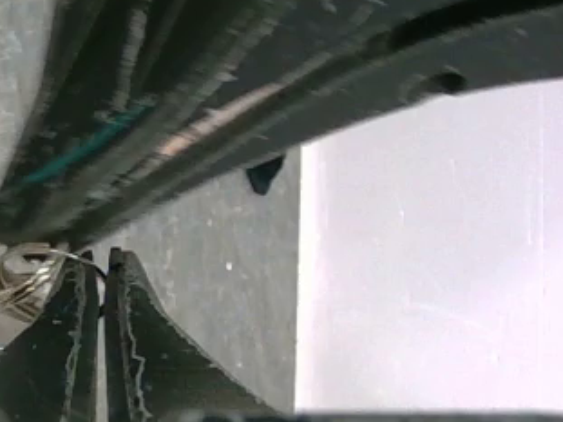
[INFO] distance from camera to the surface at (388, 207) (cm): 88
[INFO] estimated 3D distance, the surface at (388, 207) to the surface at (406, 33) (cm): 77
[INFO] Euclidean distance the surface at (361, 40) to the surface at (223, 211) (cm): 63
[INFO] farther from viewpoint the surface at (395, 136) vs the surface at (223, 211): surface at (395, 136)
